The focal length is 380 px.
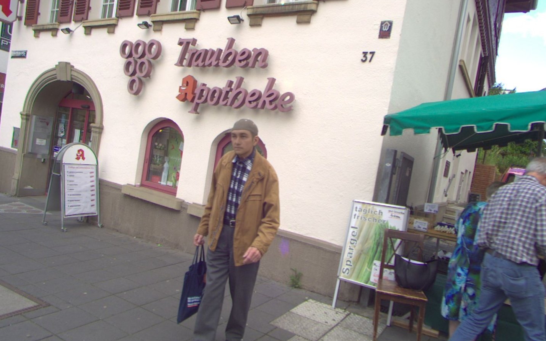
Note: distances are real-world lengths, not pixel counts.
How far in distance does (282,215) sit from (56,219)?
6.03 m

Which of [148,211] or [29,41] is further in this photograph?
[29,41]

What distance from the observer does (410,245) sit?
3.88 meters

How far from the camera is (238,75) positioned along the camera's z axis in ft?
18.1

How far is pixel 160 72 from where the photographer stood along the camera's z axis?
6.36m

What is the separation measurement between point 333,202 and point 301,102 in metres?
1.31

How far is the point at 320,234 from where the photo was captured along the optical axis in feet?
15.4

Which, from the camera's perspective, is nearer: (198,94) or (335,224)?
(335,224)

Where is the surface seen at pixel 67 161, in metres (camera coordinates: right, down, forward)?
(-3.48, -0.15, 6.39)

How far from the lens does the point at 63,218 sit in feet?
20.4

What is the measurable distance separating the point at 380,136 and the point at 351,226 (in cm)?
105

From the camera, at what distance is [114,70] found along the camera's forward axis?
7.02 metres

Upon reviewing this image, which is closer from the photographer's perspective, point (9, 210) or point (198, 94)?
point (198, 94)

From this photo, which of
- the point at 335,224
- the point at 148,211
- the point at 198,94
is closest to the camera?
the point at 335,224

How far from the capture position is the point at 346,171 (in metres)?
4.54

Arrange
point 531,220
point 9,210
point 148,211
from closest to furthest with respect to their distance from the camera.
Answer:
point 531,220
point 148,211
point 9,210

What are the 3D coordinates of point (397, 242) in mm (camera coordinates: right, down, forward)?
(1320, 732, 4001)

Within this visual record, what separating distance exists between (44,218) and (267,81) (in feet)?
16.3

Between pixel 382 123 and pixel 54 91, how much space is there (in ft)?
25.1

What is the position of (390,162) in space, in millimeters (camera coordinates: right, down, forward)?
(1317, -85, 4251)

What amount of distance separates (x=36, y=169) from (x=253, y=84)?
6431 mm

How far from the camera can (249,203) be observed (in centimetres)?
269

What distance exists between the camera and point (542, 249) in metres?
2.61
